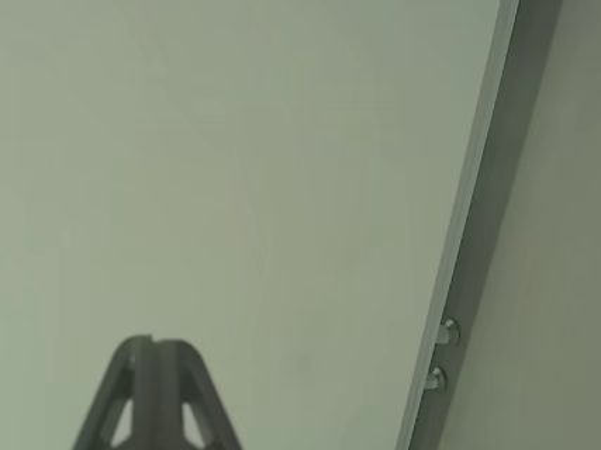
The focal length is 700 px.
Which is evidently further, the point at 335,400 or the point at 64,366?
the point at 335,400

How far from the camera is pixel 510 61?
2.845ft

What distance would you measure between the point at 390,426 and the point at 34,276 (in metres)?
0.560

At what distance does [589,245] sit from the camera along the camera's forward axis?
2.575ft

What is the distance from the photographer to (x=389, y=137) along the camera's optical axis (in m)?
0.818

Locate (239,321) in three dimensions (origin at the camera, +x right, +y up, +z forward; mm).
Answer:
(-76, -123, 877)

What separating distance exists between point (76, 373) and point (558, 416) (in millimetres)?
566

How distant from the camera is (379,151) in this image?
0.823 metres

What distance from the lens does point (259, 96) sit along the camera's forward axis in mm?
755

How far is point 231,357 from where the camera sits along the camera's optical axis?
0.898 m

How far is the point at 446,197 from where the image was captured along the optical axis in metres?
0.876

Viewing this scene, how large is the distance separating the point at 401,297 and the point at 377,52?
31.5 cm

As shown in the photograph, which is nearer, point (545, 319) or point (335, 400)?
point (545, 319)

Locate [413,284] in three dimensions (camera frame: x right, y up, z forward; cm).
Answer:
(13.6, -7.8, 92.0)

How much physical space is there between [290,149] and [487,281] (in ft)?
1.114

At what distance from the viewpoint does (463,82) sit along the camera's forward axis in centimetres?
81.3

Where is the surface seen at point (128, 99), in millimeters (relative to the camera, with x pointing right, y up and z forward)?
(-177, 131, 716)

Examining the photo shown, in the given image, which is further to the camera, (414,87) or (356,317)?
(356,317)

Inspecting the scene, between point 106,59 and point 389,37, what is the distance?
0.947ft

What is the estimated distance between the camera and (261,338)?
35.37 inches

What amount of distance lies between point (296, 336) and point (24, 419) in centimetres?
37.9
